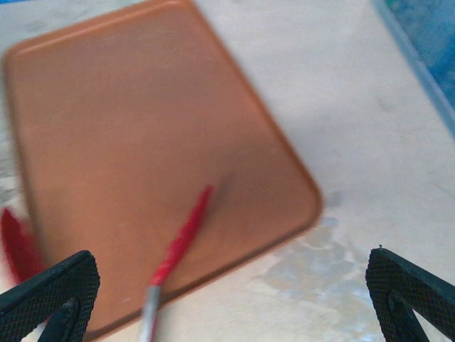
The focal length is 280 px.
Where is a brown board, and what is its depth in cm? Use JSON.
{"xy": [135, 113], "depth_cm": 32.5}
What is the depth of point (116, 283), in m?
0.248
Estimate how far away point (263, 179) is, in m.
0.288
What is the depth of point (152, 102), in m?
0.331
